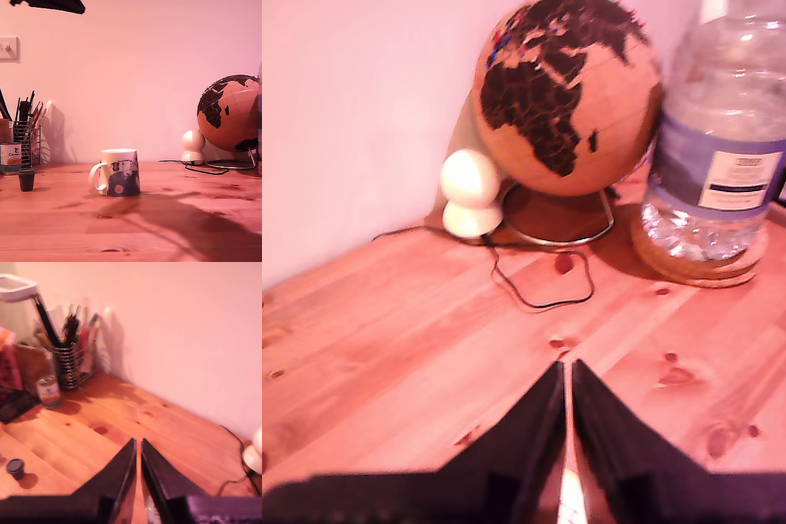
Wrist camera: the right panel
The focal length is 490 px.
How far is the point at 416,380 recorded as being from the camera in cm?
52.5

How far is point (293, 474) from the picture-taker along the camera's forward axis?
0.45m

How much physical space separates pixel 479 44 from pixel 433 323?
367 millimetres

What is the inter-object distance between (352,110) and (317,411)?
0.33m

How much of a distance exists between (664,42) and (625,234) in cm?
41.2

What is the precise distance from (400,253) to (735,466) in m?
0.48

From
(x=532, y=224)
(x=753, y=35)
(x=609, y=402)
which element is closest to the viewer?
(x=609, y=402)

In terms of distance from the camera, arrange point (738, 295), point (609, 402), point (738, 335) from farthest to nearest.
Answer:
point (738, 295), point (738, 335), point (609, 402)

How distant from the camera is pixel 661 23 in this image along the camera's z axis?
2.824ft

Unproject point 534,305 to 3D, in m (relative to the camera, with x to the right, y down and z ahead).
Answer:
(0.013, 0.054, 0.608)

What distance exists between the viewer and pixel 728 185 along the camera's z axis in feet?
1.76

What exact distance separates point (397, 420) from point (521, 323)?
0.570 feet

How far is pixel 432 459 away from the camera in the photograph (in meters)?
0.46

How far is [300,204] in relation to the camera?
60.5 centimetres

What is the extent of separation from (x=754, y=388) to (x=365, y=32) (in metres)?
0.57

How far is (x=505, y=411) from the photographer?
49.7 cm

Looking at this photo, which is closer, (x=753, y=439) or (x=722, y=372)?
(x=753, y=439)

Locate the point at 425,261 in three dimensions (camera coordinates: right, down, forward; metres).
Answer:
(-0.131, -0.001, 0.667)

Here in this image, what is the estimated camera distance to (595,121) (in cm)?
55.7

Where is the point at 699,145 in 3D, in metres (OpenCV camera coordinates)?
(0.189, -0.126, 0.525)

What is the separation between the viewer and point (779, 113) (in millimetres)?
484

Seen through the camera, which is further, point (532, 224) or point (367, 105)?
point (532, 224)

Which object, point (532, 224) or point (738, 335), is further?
point (532, 224)
